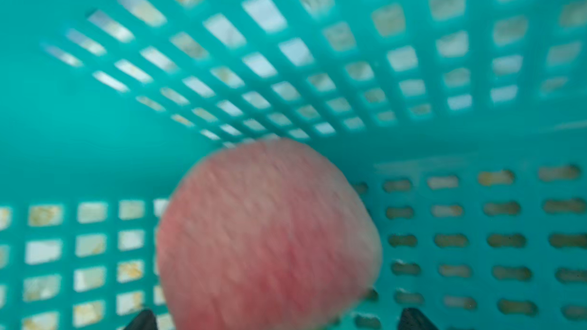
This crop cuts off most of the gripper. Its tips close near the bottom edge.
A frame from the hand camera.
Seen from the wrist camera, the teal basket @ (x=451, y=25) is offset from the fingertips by 4 cm right.
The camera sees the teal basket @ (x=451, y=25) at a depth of 7 cm.
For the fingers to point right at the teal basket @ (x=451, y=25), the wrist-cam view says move up.
